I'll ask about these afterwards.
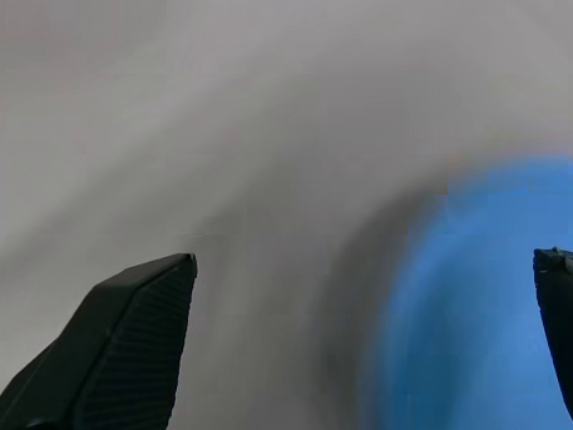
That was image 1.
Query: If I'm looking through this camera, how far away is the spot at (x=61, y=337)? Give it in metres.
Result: The spot at (x=61, y=337) sits 0.070 meters from the camera.
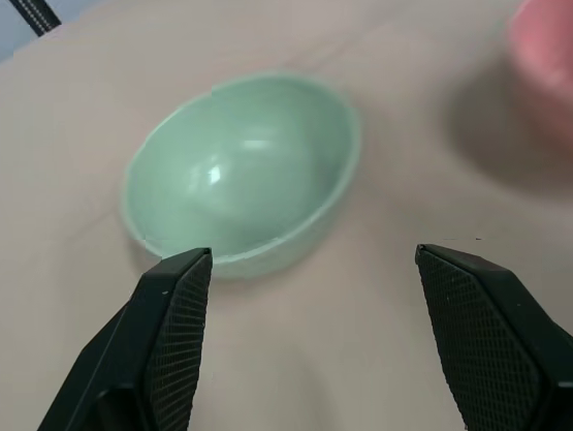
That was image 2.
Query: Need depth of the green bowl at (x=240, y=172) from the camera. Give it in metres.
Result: The depth of the green bowl at (x=240, y=172) is 0.287 meters.
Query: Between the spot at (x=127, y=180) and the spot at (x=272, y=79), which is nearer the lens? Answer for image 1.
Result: In the depth comparison of the spot at (x=272, y=79) and the spot at (x=127, y=180), the closer one is the spot at (x=127, y=180).
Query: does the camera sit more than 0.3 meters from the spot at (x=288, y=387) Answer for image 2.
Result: no
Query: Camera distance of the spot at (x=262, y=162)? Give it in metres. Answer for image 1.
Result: Looking through the camera, the spot at (x=262, y=162) is about 0.175 meters away.
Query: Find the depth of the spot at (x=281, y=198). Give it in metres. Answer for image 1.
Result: Looking through the camera, the spot at (x=281, y=198) is about 0.171 meters away.
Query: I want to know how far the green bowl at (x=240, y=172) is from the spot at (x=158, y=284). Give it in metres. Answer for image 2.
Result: A straight line from the green bowl at (x=240, y=172) to the spot at (x=158, y=284) would be 0.217 meters long.
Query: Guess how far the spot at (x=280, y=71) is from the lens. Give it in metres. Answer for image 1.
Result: In camera coordinates, the spot at (x=280, y=71) has a depth of 0.192 meters.
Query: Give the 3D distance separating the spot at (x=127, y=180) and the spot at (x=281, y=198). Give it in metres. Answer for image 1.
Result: The Euclidean distance from the spot at (x=127, y=180) to the spot at (x=281, y=198) measures 0.050 meters.
